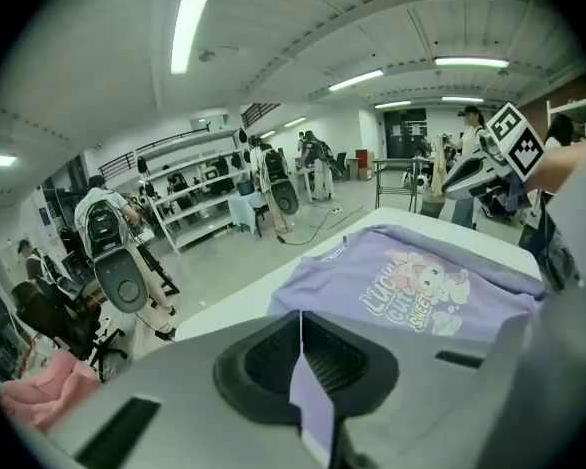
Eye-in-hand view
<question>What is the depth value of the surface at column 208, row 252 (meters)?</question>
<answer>2.28</answer>
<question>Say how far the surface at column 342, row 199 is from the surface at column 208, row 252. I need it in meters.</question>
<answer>2.86</answer>
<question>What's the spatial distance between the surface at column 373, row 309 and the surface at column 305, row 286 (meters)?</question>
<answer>0.13</answer>
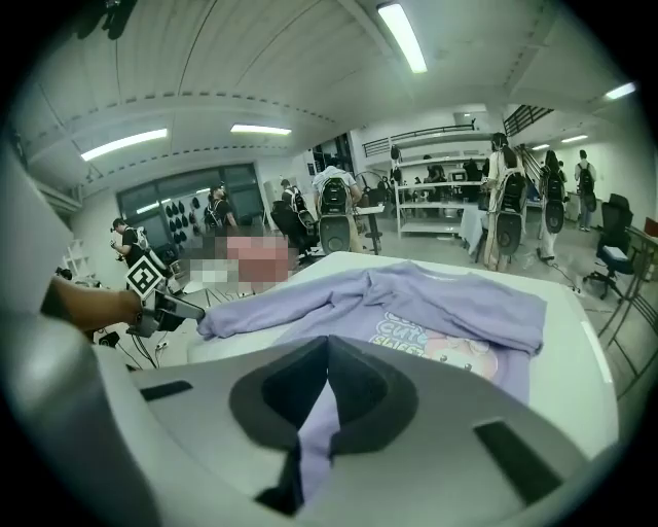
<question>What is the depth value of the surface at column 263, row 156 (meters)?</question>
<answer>3.80</answer>
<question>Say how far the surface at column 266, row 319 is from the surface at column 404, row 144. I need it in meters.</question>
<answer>3.41</answer>
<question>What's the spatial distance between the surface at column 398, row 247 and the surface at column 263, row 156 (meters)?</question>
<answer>4.30</answer>
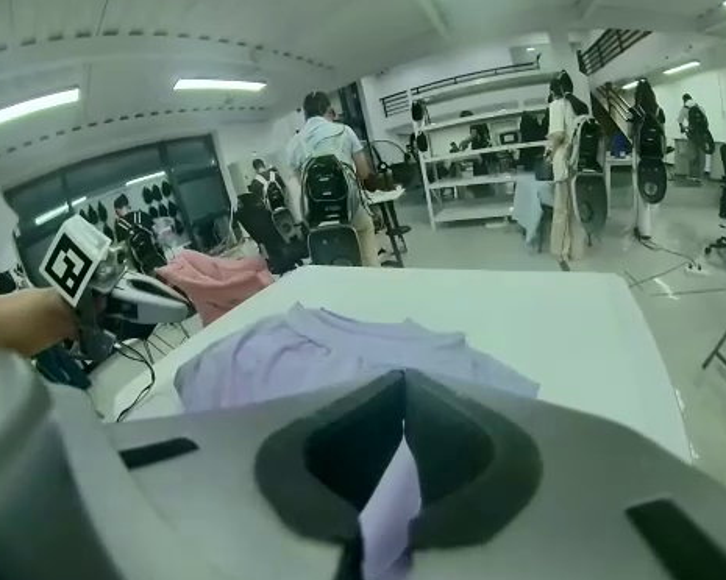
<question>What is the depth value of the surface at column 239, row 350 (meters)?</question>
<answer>0.38</answer>
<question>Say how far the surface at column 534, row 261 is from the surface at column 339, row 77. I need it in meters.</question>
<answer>4.20</answer>
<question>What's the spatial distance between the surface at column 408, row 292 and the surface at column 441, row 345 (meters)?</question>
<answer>0.18</answer>
